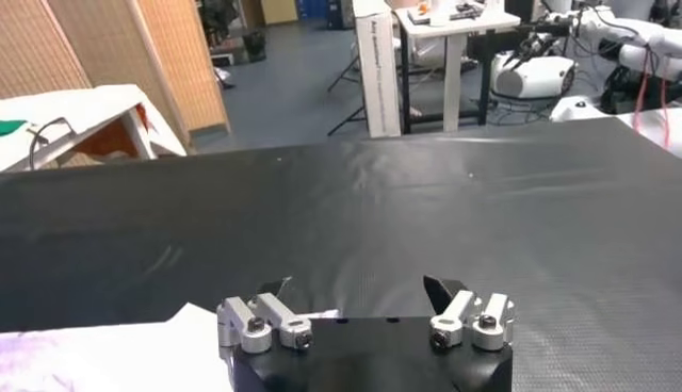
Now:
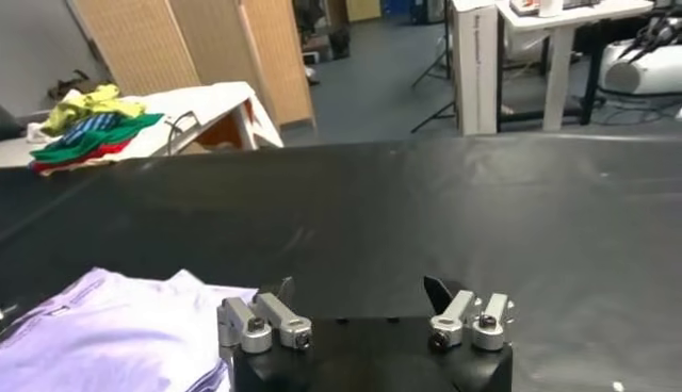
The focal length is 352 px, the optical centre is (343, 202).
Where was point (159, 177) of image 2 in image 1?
[8, 197]
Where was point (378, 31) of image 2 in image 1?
[295, 34]
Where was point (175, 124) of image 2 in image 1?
[39, 132]
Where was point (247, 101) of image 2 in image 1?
[139, 106]
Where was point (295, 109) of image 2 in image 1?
[207, 113]
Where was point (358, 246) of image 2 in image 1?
[232, 263]
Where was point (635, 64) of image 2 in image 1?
[517, 72]
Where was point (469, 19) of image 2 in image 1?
[366, 25]
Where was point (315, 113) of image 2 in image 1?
[229, 118]
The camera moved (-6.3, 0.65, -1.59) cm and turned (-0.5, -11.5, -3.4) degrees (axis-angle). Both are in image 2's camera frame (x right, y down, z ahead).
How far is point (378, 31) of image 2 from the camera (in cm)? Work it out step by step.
Match in image 1: (295, 34)
Lens distortion: small
Without the rotation = (295, 34) rotated by (0.5, 11.5, 3.4) degrees = (376, 30)
Disparity in x = 376 - 378 = -2 px, too small to triangulate
Estimated depth ≈ 585.4 cm
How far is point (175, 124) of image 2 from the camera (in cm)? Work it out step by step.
Match in image 1: (39, 132)
Lens distortion: small
Without the rotation = (39, 132) rotated by (0.5, 11.5, 3.4) degrees = (149, 125)
Disparity in x = 149 - 175 = -26 px
Pixels from centre = 149 - 343 = -194 px
Depth = (focal length × move right - pixels from centre × move ahead) / disparity = (352 × (-6.3) - (-194) × (-1.59)) / (-26) = (-2217.6 - 308.46) / (-26) = -2526.06 / (-26) = 97.2 cm
